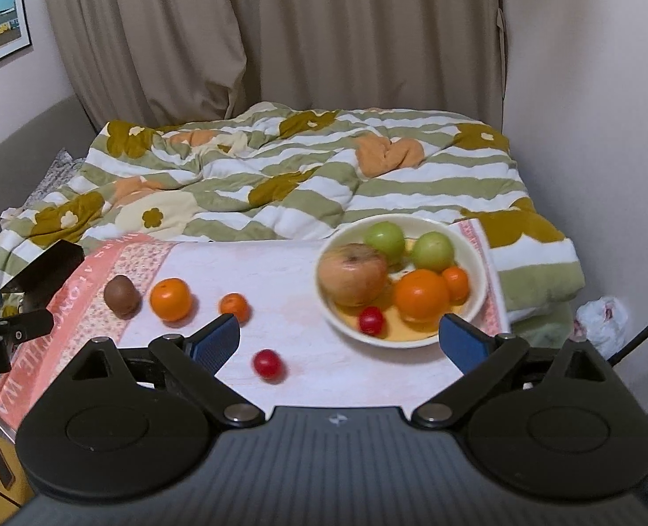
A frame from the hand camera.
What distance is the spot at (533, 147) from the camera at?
about 0.926 meters
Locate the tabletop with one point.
(288, 272)
